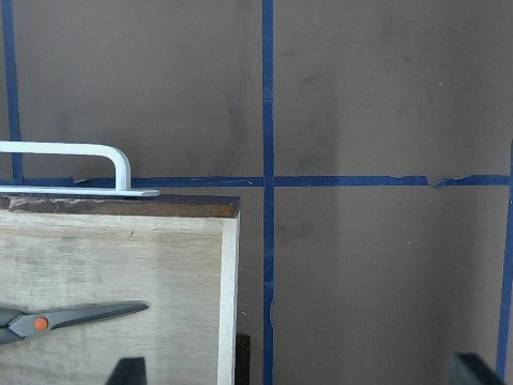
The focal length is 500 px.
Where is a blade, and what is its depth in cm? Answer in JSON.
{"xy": [91, 313], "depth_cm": 35.8}
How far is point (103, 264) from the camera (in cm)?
36.1
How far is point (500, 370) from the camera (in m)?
0.506
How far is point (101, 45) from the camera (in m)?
0.465
